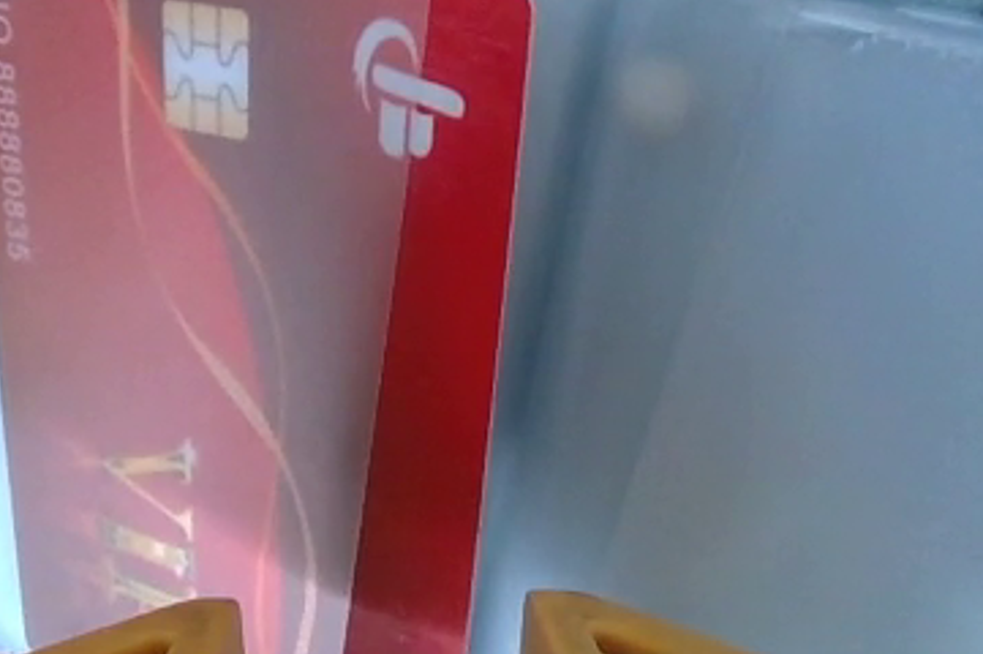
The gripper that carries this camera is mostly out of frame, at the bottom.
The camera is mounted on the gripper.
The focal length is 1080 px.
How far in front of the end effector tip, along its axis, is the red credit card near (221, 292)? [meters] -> Roughly 0.017 m.
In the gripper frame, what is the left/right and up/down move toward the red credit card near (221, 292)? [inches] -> To center the red credit card near (221, 292) on the tool axis, the gripper moves 0.6 in to the left and 1.0 in up.
